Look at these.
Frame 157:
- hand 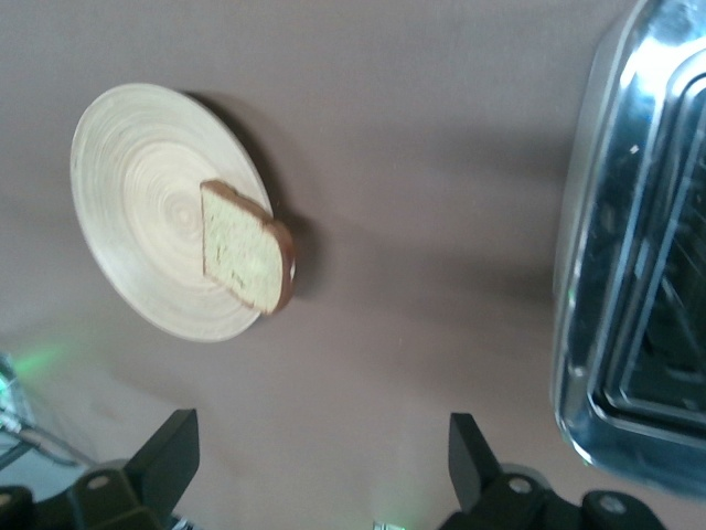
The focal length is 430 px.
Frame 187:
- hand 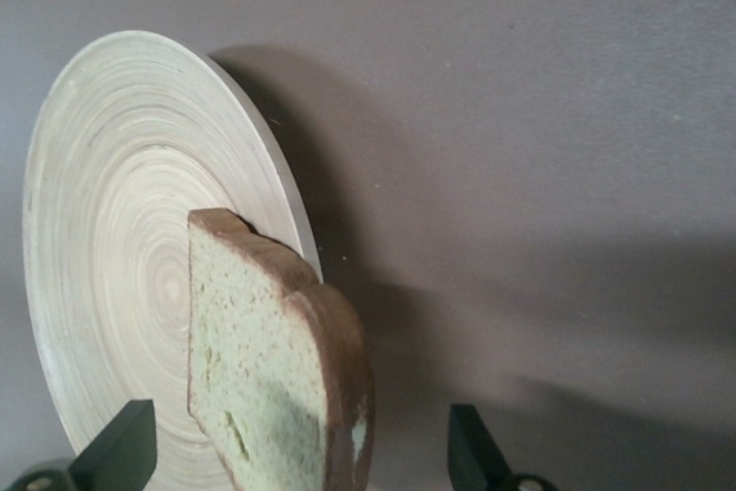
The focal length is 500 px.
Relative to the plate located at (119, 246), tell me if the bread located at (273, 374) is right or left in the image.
right

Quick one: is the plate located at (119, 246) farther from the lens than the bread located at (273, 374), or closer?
farther

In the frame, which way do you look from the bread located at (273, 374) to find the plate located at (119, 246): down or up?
up

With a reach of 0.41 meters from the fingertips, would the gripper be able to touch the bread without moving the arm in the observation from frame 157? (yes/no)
yes

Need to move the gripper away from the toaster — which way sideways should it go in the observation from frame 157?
left

